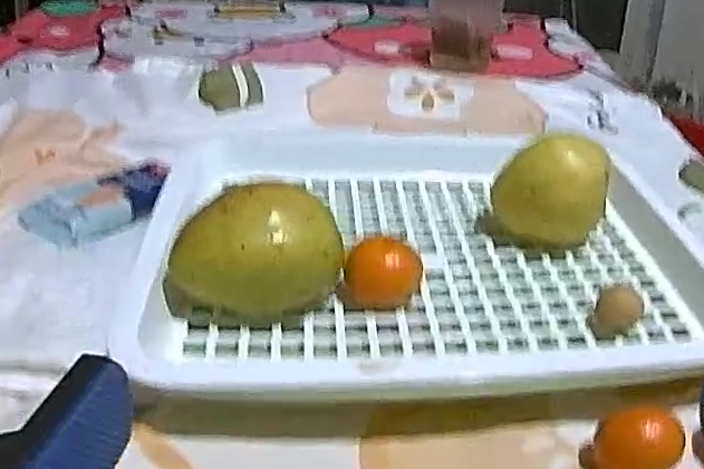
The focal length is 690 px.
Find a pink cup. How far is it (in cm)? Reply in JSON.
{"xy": [468, 19], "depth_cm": 73.3}
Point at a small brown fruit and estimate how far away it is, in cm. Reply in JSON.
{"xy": [618, 309], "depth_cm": 33.1}
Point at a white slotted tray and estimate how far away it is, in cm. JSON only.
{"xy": [158, 242], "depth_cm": 34.2}
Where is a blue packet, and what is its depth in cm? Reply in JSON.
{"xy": [97, 203], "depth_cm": 40.1}
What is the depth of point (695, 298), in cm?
36.3
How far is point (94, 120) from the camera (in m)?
0.53
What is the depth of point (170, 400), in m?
0.29
